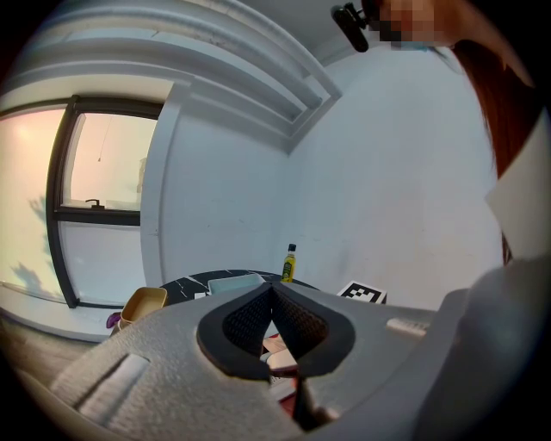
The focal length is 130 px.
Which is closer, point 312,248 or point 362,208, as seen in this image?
point 362,208

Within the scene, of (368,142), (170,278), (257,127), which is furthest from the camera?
(257,127)

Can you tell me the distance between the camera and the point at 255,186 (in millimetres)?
1017

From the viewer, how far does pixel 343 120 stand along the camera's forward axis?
0.747 meters

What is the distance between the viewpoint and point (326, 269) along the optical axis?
831mm

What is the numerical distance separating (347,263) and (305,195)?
1.899 ft

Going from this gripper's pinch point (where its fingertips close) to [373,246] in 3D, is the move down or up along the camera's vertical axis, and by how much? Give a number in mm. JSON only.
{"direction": "down", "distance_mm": 105}

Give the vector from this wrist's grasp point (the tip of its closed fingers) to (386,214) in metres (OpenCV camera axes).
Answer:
(0.605, -0.079, 0.460)

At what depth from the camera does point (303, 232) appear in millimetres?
1005

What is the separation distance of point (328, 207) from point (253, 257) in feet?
2.441

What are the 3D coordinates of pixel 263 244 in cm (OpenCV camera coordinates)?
(-9.3, 22.8, 114.5)

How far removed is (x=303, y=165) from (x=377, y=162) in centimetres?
56.8

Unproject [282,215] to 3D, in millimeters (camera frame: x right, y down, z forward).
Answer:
(87, -28, 1191)

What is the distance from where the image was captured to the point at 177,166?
0.663 meters

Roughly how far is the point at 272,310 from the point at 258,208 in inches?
39.08

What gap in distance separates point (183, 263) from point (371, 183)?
4.230 feet

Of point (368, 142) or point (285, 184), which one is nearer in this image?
point (368, 142)

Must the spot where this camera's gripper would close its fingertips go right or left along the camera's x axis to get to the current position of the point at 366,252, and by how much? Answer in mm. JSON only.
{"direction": "right", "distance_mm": 529}

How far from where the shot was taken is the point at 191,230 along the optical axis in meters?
0.775

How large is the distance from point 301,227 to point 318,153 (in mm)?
602

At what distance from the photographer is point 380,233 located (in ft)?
1.934

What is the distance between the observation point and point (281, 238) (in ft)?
3.912

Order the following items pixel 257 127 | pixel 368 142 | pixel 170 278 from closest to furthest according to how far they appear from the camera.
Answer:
pixel 368 142, pixel 170 278, pixel 257 127

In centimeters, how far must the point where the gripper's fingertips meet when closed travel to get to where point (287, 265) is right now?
51.2

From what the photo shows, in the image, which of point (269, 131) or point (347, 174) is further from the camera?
point (269, 131)

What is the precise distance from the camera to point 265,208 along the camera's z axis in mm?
1107

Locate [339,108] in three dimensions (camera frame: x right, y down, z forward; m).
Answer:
(0.510, -0.847, 0.757)
